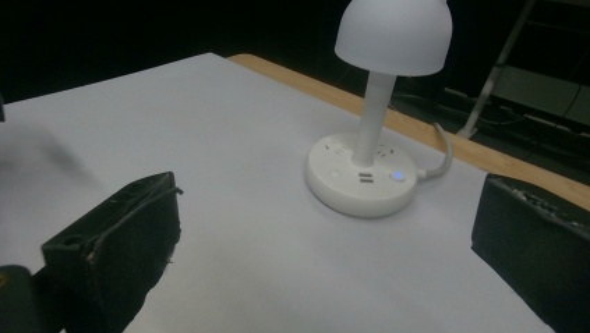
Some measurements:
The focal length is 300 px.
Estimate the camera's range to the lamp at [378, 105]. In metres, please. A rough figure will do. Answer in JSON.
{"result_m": 0.27}
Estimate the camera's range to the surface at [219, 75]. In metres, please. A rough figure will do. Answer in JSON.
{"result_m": 0.54}
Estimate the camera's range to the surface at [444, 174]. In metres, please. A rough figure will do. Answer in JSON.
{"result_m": 0.36}
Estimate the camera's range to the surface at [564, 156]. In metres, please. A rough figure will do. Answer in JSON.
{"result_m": 1.64}
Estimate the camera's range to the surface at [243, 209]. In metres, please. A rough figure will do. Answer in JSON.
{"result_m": 0.30}
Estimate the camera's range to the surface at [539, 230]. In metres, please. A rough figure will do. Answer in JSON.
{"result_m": 0.07}
